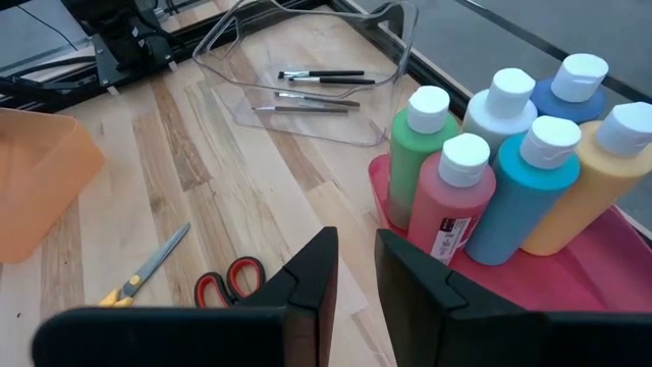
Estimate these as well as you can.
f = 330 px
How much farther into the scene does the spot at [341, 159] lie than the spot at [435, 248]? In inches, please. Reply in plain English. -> It's 6.1 inches deeper.
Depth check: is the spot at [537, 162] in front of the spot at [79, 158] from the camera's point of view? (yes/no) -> Yes
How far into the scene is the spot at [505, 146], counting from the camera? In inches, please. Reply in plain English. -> It's 9.1 inches away.
